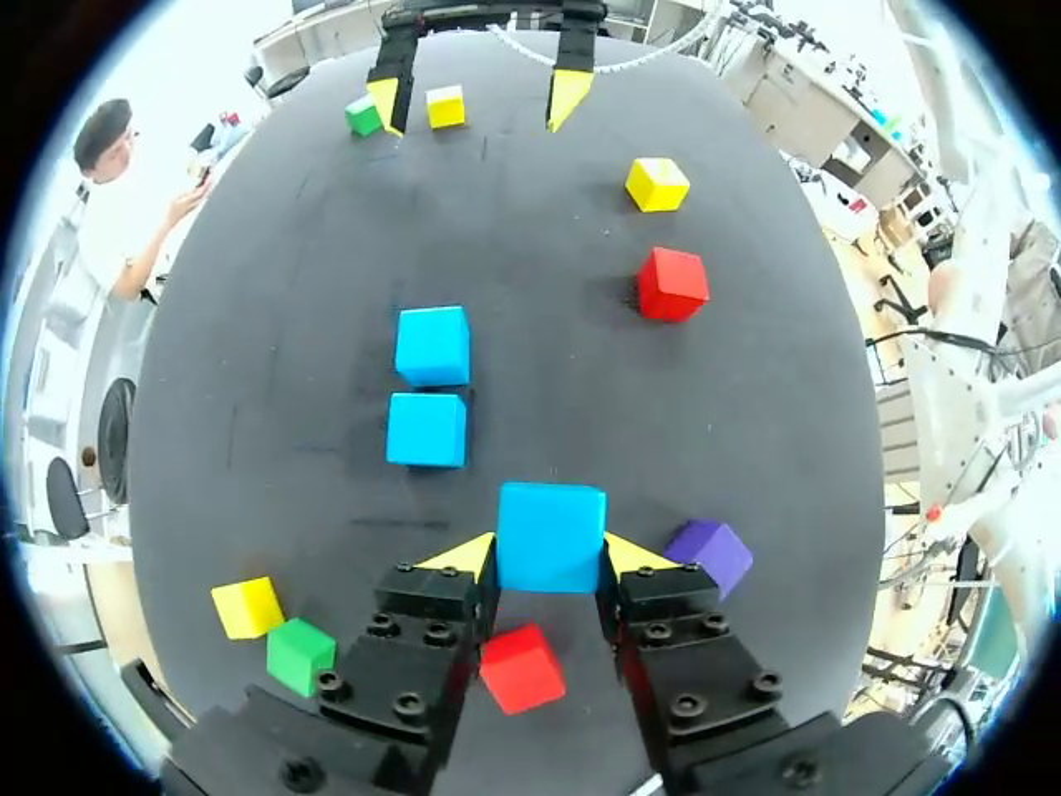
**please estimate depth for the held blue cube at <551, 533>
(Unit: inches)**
3.7in

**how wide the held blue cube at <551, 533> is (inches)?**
1.2in

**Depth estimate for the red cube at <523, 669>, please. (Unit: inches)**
4.7in

